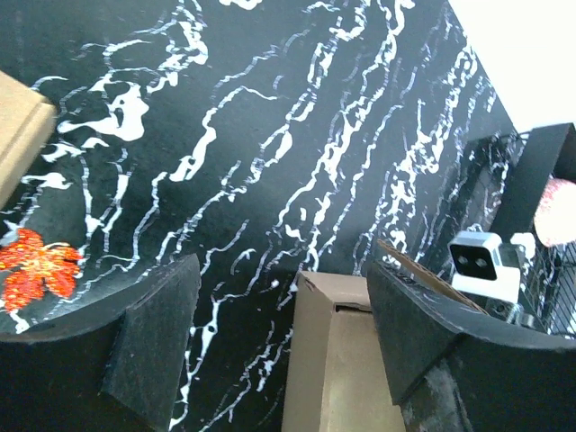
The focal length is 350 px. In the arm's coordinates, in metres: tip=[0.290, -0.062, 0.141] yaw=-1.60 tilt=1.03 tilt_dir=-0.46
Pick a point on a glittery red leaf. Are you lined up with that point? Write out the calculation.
Glittery red leaf: pixel (49, 265)
Where the gripper would land, going straight down: (181, 248)
Offset right in the picture ≈ -0.082 m
Offset up in the picture ≈ -0.009 m
Picture right, in the arm's axes = (cos(yaw), sin(yaw)) = (cos(-1.60), sin(-1.60)) = (-0.029, -1.000)
Picture up, in the arm's axes = (-sin(yaw), cos(yaw)) = (1.000, -0.029)
Move = offset right × picture right + offset up × picture up = -0.082 × (-0.029, -1.000) + (-0.009) × (1.000, -0.029) = (-0.007, 0.082) m
Goal = tip + move = (0.290, -0.062) + (-0.007, 0.082) = (0.283, 0.020) m
Length of the move = √((-0.007)² + 0.082²) = 0.082 m
Lined up (within 0.02 m)? 0.082 ≥ 0.02, so no
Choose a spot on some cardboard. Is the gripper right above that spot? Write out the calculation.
Cardboard: pixel (27, 114)
Where the gripper would land, going straight down: (181, 248)
Offset right in the picture ≈ -0.093 m
Offset up in the picture ≈ 0.065 m
Picture right, in the arm's axes = (cos(yaw), sin(yaw)) = (cos(-1.60), sin(-1.60)) = (-0.029, -1.000)
Picture up, in the arm's axes = (-sin(yaw), cos(yaw)) = (1.000, -0.029)
Move = offset right × picture right + offset up × picture up = -0.093 × (-0.029, -1.000) + 0.065 × (1.000, -0.029) = (0.068, 0.091) m
Goal = tip + move = (0.290, -0.062) + (0.068, 0.091) = (0.358, 0.029) m
Length of the move = √(0.068² + 0.091²) = 0.114 m
Lined up (within 0.02 m)? 0.114 ≥ 0.02, so no
